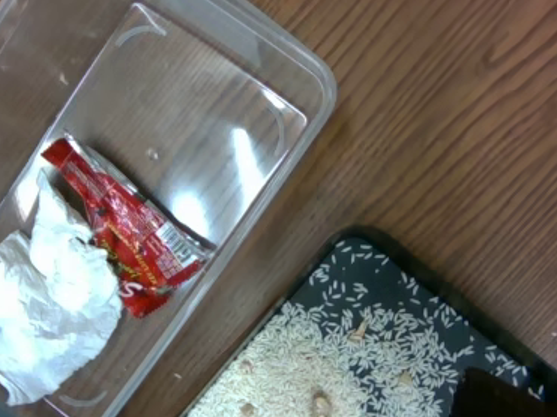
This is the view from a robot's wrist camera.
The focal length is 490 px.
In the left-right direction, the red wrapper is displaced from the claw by 43 mm left.
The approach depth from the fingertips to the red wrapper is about 222 mm.
